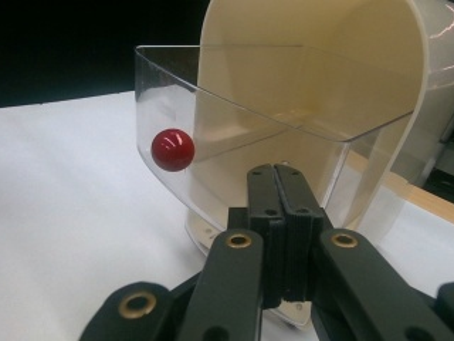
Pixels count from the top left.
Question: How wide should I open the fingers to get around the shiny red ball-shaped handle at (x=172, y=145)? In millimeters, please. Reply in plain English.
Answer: The estimated width of the shiny red ball-shaped handle at (x=172, y=145) is 14 mm.

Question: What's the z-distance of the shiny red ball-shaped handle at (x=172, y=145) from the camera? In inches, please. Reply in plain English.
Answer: The shiny red ball-shaped handle at (x=172, y=145) sits 4.0 in from the camera.

